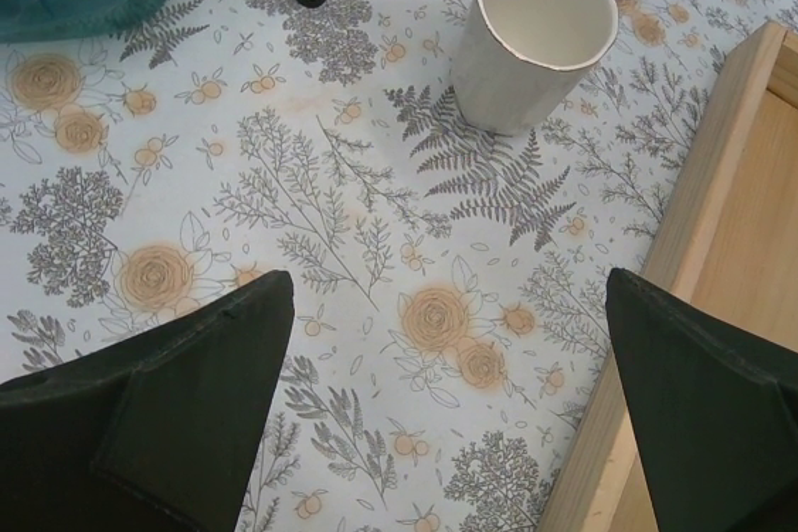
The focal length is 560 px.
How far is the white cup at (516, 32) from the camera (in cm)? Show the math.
Actual size ≈ 7.7 cm
Edges: (468, 17), (600, 58)
Size in pixels = √((600 - 468)² + (58 - 17)²) = 138 px
Distance = focal length × actual size / size in pixels = 560 × 7.7 / 138 = 31.2 cm
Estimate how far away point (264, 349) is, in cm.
12.6
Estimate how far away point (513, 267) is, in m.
0.38
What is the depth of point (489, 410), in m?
0.35
